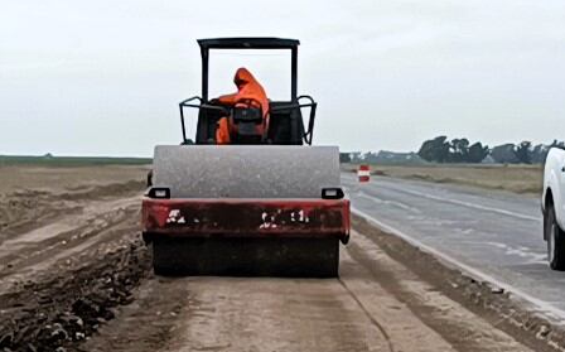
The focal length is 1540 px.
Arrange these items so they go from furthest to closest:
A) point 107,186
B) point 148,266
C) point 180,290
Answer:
point 107,186, point 148,266, point 180,290

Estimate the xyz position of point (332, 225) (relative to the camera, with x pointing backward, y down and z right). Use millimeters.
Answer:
(-18840, 599, 604)

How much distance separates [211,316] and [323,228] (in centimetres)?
454

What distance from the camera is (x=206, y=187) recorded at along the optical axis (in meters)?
19.0

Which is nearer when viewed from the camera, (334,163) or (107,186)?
(334,163)

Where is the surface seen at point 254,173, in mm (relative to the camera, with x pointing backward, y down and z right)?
(-18931, -30, -348)

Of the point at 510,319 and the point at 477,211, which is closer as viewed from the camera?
the point at 510,319

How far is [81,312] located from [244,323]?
1.65m

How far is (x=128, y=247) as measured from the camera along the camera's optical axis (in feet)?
79.7

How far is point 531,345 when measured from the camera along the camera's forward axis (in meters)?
12.7

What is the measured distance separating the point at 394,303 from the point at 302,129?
6.31 meters

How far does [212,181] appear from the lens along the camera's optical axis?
19.0 m

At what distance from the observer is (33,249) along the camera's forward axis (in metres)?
24.8

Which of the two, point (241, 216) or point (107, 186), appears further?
point (107, 186)

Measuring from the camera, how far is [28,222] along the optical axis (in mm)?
33292

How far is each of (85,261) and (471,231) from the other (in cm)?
1117

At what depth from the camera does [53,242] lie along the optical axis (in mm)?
26512

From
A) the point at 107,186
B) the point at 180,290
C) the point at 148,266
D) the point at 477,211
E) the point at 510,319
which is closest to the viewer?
the point at 510,319

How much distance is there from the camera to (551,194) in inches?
843

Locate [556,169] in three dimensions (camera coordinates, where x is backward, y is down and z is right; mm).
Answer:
(-21335, -84, 3745)

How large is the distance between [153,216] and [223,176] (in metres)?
1.00

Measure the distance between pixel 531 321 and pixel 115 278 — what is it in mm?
6105

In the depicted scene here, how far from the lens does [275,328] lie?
1343 cm
